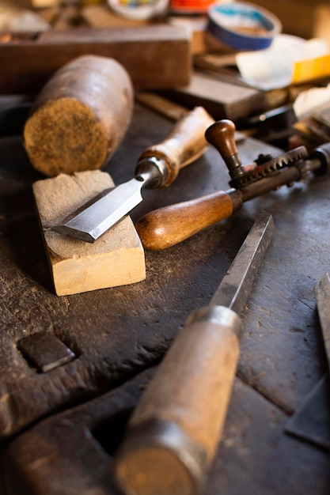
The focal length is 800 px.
1. Camera-to-chisel blade near <244, 266> range, in inches?
24.4
2. The steel chisel blade near <103, 213> is how far from the camera, in inches?
25.8
3. Is the wooden block near <81, 254>'s width bigger than 4 in? Answer yes or no.
no
4. need width of the chisel blade near <244, 266>
Use inches.
0.8
5. For this photo, is the wooden block near <81, 254> or the chisel metal ferrule near <218, 318> closer to the camera?
chisel metal ferrule
6. Checking: how far is the chisel metal ferrule near <218, 318> from the chisel blade near <244, 266>, in inches?
3.7
